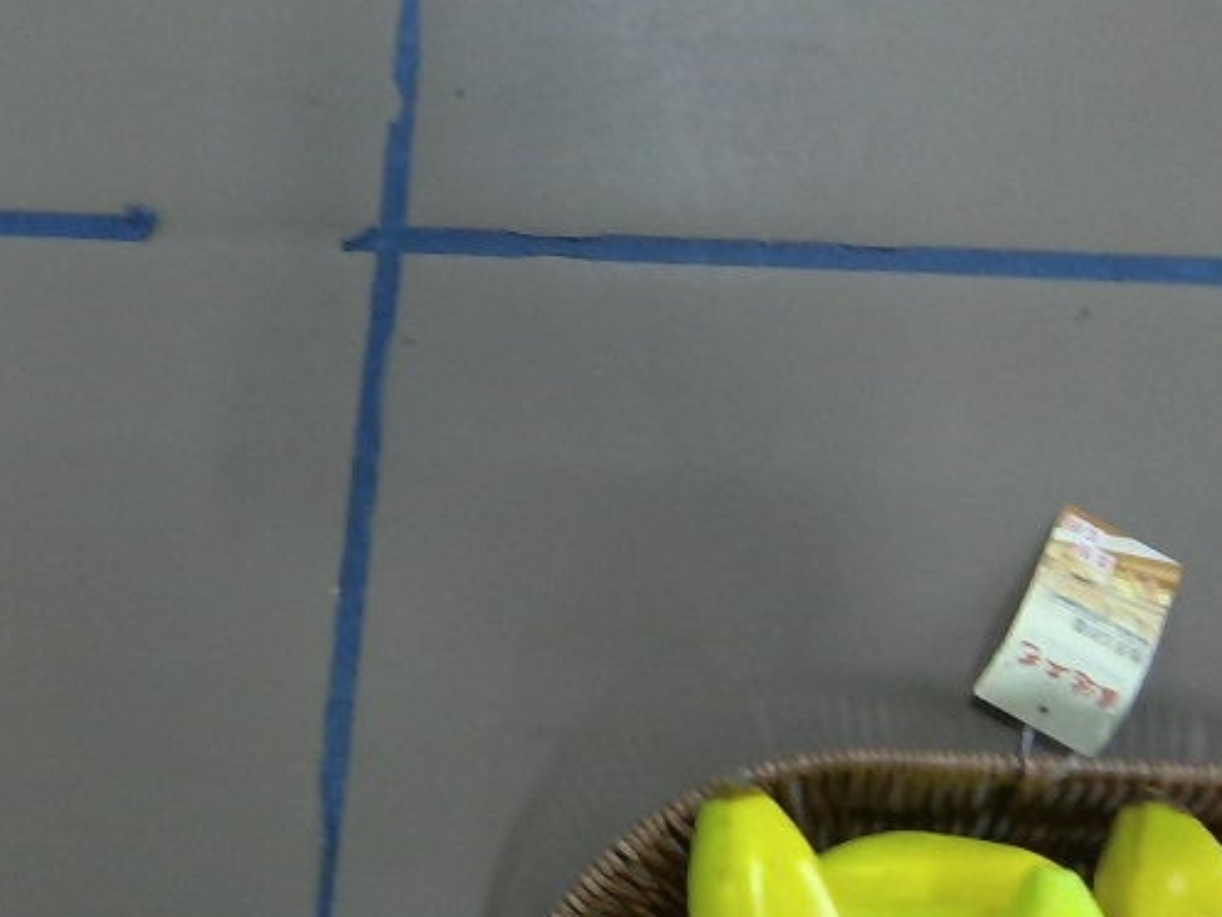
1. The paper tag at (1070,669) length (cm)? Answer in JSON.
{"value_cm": 7.1}
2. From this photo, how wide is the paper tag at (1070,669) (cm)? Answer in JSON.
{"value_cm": 4.3}
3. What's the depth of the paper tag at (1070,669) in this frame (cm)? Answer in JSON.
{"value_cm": 36.3}
